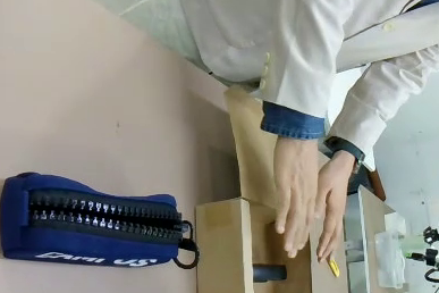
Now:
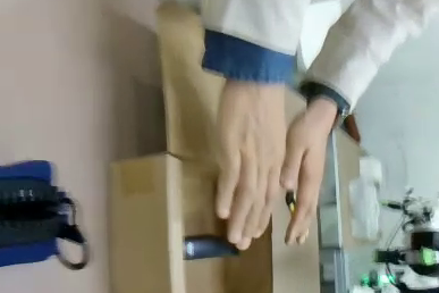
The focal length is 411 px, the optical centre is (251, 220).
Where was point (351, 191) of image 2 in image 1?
[377, 244]
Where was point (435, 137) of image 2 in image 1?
out of view
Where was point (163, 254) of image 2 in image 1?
[239, 266]
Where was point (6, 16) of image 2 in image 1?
[124, 94]
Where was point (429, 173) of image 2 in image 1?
out of view
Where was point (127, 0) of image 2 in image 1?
[200, 84]
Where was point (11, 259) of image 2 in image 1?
[152, 254]
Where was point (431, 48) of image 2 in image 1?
out of view
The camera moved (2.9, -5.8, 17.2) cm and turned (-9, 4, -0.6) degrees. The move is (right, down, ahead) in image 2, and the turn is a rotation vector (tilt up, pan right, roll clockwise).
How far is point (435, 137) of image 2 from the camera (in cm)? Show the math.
Same point in image 1: out of view, so can't triangulate
Estimated depth: about 296.2 cm
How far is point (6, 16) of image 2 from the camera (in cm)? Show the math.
Same point in image 1: (124, 94)
Lens distortion: too large to triangulate
Estimated depth: about 31.4 cm
